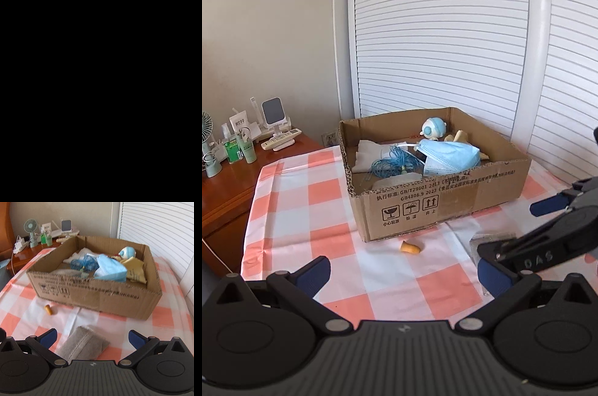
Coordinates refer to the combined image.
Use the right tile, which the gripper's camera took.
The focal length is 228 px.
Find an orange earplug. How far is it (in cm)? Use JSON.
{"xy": [410, 248], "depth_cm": 26.4}
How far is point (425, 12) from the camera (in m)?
0.50
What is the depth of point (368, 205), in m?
0.24
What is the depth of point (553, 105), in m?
0.38
